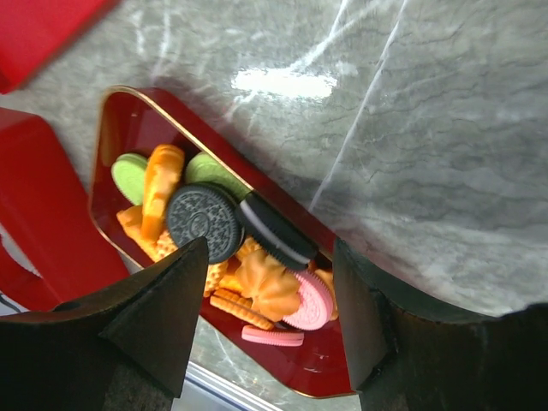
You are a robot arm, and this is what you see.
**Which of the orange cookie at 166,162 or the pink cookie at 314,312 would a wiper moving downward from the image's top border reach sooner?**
the orange cookie

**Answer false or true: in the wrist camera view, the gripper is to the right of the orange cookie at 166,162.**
true

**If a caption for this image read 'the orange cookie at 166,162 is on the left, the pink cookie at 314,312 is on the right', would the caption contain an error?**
no

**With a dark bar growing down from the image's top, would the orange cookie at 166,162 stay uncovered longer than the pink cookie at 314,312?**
no

